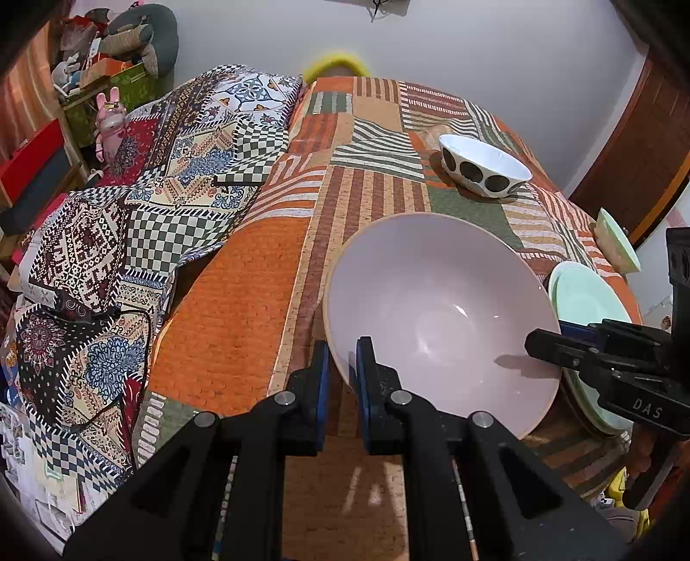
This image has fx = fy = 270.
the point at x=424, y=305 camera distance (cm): 18.8
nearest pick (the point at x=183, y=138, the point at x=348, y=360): point at x=348, y=360
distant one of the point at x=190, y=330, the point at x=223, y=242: point at x=223, y=242
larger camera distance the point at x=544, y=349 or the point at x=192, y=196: point at x=192, y=196
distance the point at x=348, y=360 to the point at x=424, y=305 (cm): 9.2
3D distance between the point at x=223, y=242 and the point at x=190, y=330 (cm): 13.8
